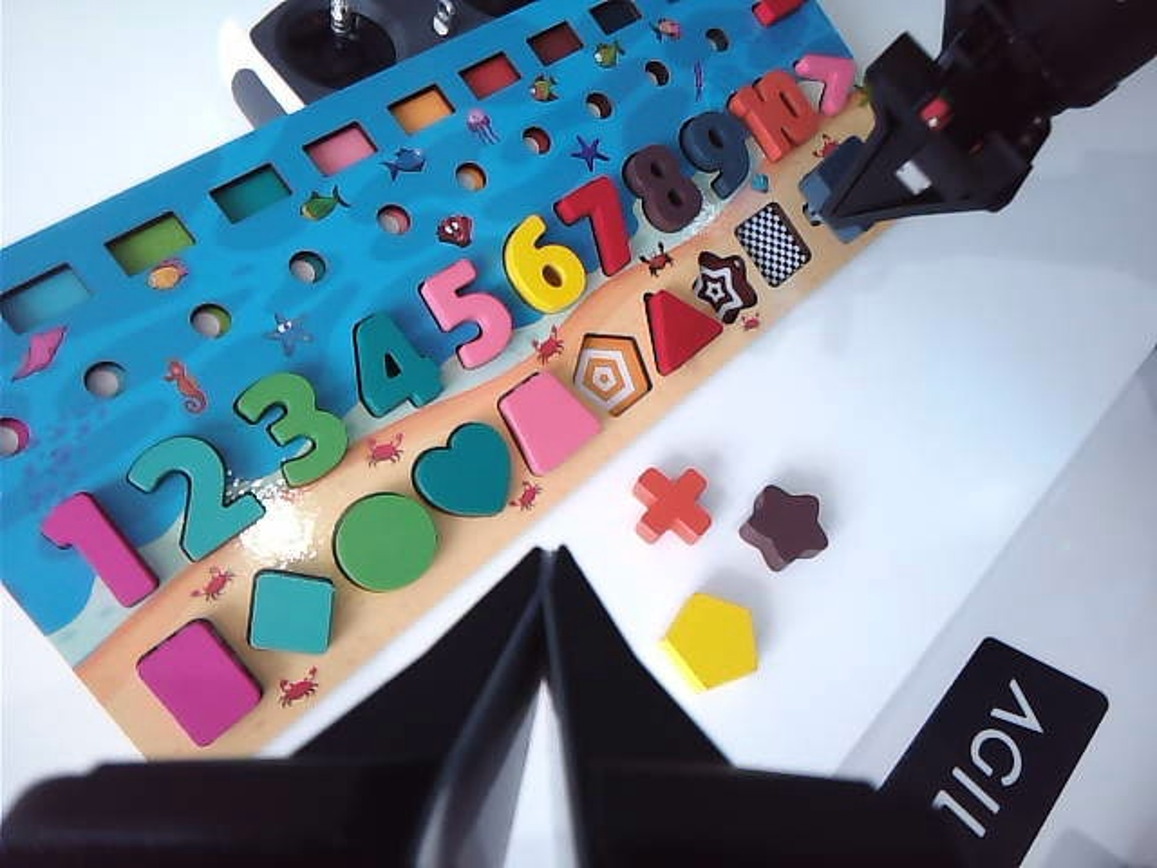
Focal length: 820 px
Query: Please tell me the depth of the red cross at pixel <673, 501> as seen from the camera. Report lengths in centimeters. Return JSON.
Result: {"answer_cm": 32.4}
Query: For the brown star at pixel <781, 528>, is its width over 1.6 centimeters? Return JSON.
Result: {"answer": true}
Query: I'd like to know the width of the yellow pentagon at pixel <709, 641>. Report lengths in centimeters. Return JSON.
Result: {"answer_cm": 3.4}
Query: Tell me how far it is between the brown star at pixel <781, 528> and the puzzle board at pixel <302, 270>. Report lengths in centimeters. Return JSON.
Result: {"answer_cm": 20.7}
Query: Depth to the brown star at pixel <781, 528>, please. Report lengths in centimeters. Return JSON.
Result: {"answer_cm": 32.5}
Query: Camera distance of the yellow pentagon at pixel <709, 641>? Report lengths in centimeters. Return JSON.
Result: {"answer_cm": 30.0}
